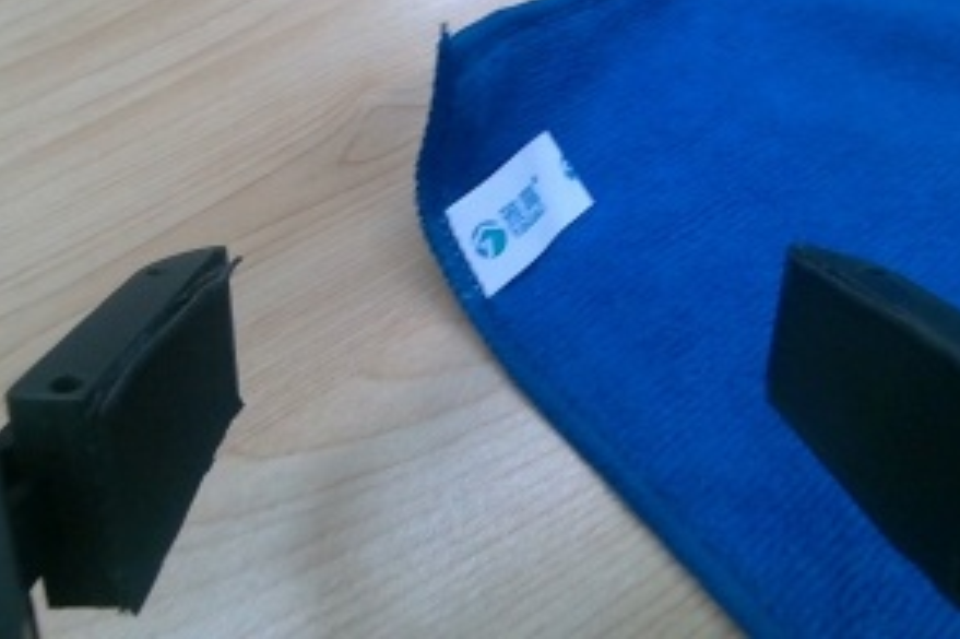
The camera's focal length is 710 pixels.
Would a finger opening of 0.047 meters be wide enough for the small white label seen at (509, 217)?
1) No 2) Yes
2
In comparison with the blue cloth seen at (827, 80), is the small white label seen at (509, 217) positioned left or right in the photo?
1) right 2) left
2
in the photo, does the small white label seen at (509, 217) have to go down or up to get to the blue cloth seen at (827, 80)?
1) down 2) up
2
